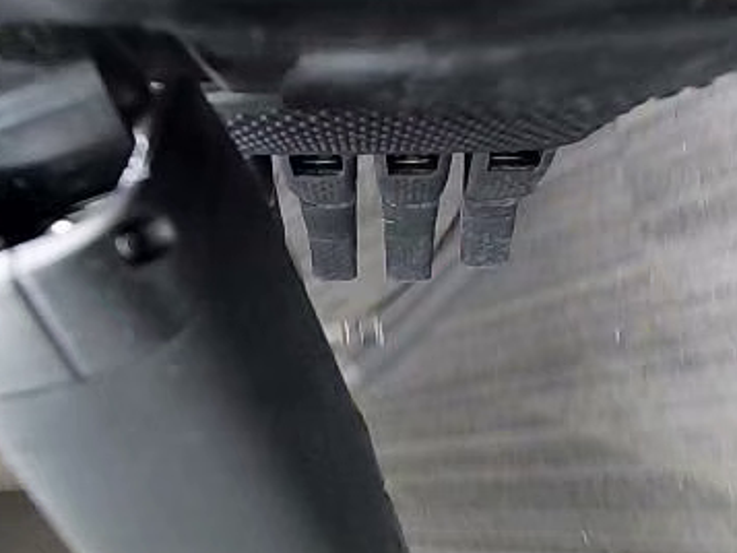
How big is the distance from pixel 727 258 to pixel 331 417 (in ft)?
2.10

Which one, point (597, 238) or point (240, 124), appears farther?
point (597, 238)

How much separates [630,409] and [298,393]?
0.68 meters

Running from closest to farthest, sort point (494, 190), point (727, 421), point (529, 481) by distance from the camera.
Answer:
1. point (494, 190)
2. point (727, 421)
3. point (529, 481)

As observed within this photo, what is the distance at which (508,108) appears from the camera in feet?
0.22

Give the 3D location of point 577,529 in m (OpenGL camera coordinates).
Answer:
(0.244, -0.297, -0.701)

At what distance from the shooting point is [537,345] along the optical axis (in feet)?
2.48

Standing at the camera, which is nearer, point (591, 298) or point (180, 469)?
point (180, 469)

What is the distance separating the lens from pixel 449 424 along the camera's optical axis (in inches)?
33.70

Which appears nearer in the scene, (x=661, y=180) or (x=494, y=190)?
(x=494, y=190)

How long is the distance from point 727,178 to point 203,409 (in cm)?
66.8

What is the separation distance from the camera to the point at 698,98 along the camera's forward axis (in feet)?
2.08

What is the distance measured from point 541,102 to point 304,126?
0.095 ft

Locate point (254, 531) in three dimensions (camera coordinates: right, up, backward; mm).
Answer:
(-11, -25, -60)

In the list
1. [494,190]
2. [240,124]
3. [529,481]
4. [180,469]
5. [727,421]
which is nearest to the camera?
[180,469]

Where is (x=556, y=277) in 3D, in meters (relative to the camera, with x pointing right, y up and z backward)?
(0.223, -0.003, -0.741)

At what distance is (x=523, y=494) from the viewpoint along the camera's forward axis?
0.76 meters

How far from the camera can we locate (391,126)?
0.08 meters

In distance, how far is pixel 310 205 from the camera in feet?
0.46

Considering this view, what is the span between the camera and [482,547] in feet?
2.63

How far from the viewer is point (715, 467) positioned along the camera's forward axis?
593 mm

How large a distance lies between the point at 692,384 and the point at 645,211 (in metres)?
0.19

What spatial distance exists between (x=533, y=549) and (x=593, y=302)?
0.32 metres
